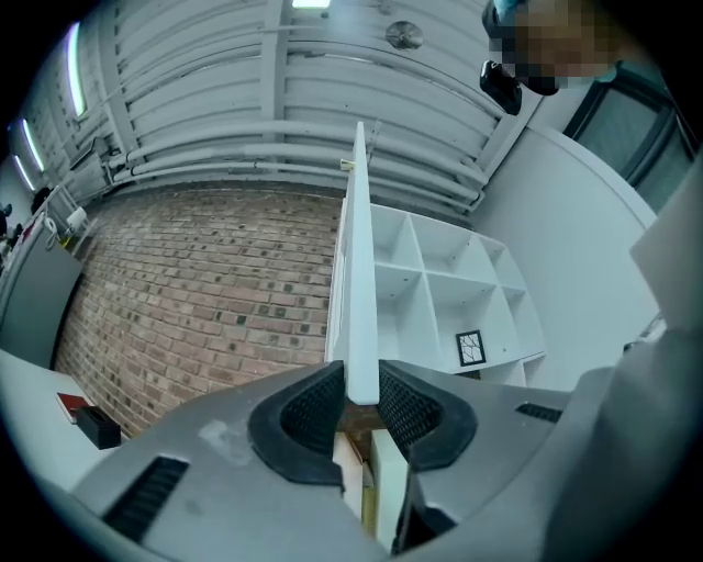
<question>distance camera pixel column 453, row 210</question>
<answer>1.46 meters</answer>
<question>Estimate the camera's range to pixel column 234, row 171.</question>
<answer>1.09 meters</answer>
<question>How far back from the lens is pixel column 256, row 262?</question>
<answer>0.75 meters</answer>
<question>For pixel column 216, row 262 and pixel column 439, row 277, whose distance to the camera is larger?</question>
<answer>Pixel column 216, row 262</answer>
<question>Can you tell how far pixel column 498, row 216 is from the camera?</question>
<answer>1.12 meters</answer>
